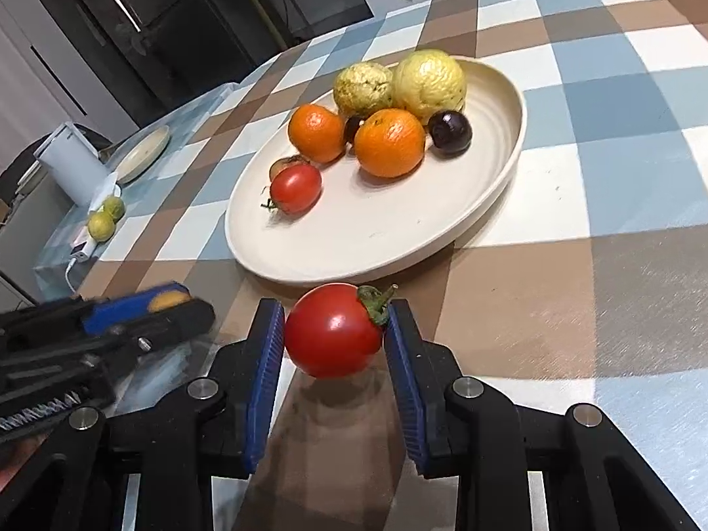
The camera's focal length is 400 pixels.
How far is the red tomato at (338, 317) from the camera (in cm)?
12.3
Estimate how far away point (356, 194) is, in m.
0.249
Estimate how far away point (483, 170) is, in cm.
20.6
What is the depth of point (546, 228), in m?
0.166
